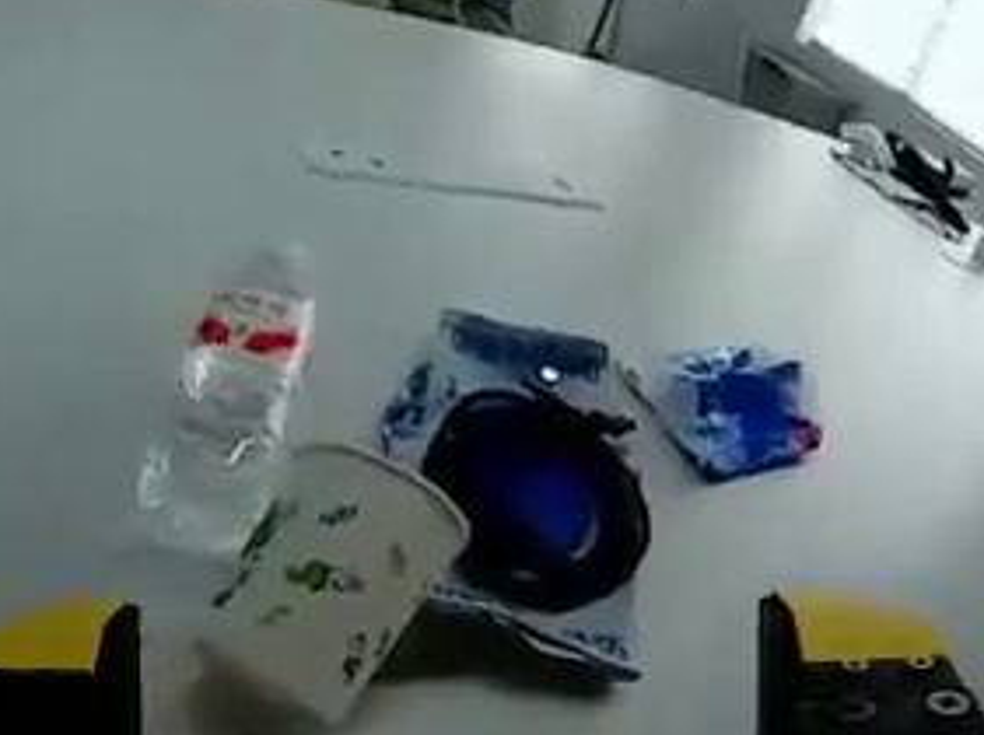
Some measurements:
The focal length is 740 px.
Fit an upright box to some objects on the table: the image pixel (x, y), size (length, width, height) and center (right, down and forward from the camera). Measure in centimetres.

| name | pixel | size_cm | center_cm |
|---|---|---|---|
| white paper cup | [351, 544] | [7.2, 5.9, 7.7] | [-5.3, 8.4, 22.9] |

